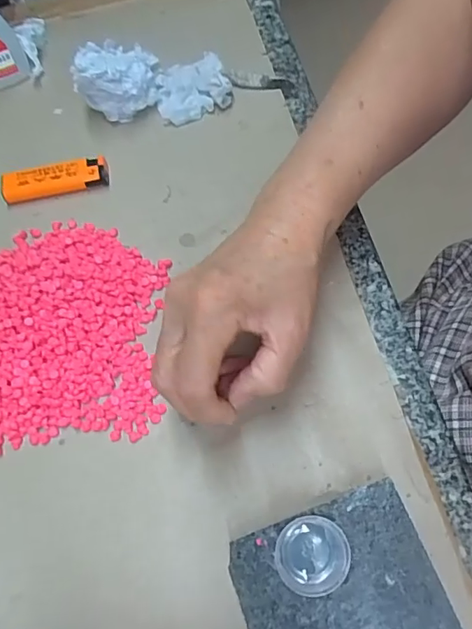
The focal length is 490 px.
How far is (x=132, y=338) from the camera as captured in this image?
34.0cm

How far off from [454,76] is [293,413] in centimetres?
23.5

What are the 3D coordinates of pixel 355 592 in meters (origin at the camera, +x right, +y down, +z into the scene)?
(0.060, 0.139, 0.230)

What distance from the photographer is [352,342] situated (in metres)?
0.320

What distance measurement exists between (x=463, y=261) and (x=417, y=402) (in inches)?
7.69

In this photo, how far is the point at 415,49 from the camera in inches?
12.19

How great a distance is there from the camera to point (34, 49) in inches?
19.56

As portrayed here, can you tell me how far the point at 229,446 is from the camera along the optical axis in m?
0.293

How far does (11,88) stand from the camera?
49.1 centimetres

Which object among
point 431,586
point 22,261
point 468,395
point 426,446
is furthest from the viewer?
point 22,261

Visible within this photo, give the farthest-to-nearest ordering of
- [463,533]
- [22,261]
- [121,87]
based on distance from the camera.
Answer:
[121,87], [22,261], [463,533]

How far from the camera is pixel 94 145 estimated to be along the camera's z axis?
44.5 cm

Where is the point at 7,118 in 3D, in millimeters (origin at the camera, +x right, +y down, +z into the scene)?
(-201, -171, 483)

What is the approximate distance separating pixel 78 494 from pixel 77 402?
0.185ft

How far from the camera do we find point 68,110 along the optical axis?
0.464 metres

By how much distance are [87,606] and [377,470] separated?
0.583 ft

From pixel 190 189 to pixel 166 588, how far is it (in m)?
0.283

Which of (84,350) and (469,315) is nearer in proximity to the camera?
(84,350)

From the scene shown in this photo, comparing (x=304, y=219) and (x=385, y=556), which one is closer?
(x=385, y=556)

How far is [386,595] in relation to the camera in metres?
0.226

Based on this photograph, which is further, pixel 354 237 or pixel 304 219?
pixel 354 237

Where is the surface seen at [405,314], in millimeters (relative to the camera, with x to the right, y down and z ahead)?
(151, 2, 427)

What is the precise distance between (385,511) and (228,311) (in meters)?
0.133
